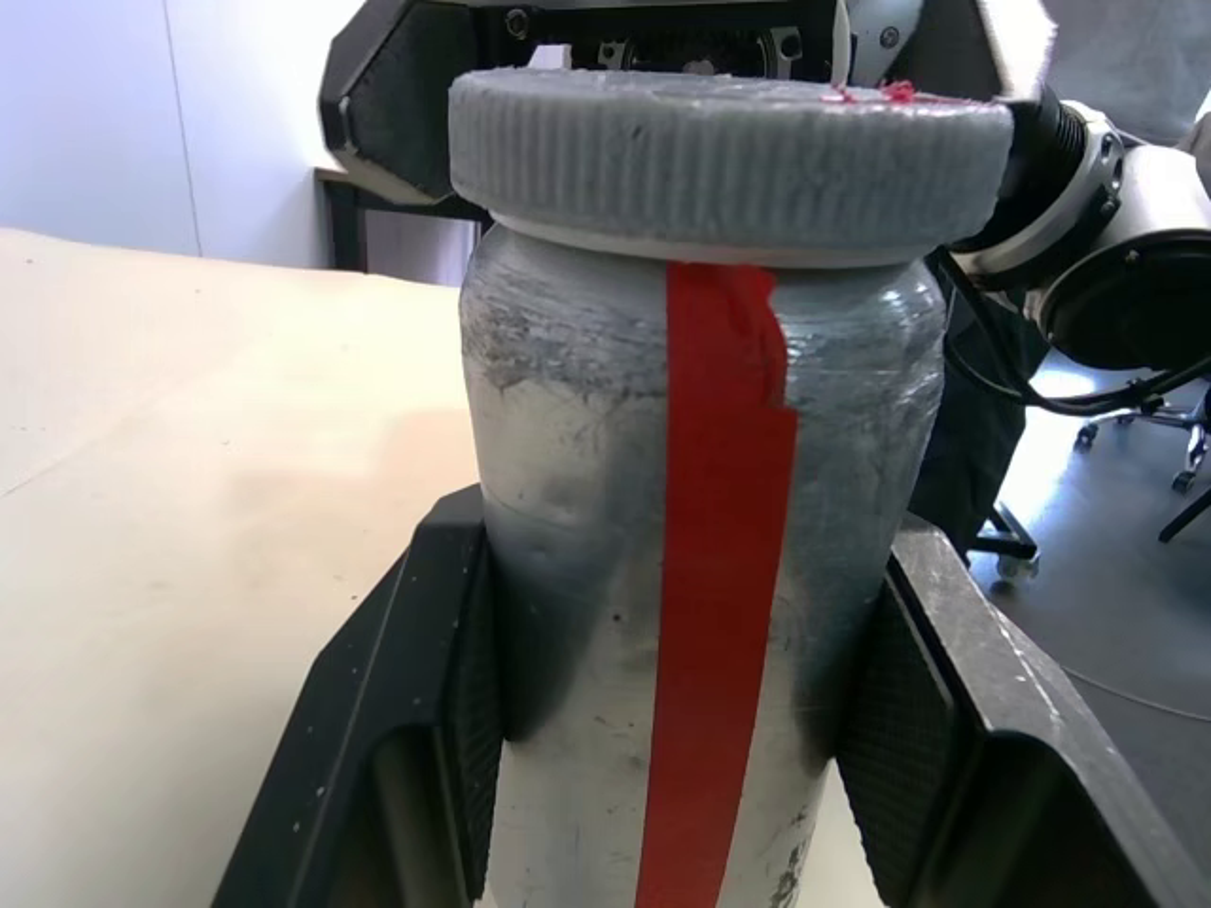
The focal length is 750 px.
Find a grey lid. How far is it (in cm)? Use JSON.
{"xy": [663, 165], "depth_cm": 5.4}
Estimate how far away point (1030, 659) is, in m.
0.06
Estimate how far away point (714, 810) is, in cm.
7.5
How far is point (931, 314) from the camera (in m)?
0.06
